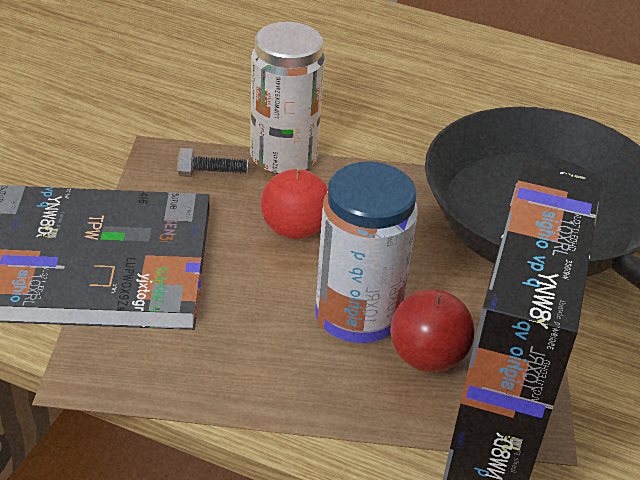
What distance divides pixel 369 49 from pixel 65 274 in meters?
0.52

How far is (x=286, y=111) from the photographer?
986 mm

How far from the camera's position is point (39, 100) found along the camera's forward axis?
1.12 metres

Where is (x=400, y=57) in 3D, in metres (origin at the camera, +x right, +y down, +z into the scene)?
(0.097, -0.219, 1.228)

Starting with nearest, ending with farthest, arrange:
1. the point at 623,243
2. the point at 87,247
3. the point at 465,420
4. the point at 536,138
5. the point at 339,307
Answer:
the point at 465,420 < the point at 339,307 < the point at 87,247 < the point at 623,243 < the point at 536,138

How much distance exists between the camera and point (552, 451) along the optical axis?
2.634ft

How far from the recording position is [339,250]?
809mm

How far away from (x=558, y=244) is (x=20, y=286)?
0.46m

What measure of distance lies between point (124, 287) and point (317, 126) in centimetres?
26.8

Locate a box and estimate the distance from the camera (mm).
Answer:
(525, 326), 628 mm

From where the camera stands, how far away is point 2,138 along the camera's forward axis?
1.06m

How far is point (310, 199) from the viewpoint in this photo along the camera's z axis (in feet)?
3.06

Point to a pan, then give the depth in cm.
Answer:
[547,139], 108.5 cm

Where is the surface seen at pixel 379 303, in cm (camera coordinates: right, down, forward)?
(4.9, 5.2, 84.1)

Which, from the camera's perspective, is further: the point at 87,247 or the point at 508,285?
the point at 87,247

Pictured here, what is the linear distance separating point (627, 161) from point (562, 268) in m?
0.43

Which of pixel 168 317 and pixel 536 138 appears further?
pixel 536 138

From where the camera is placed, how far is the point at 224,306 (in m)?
0.90

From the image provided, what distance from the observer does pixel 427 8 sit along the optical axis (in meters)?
3.21
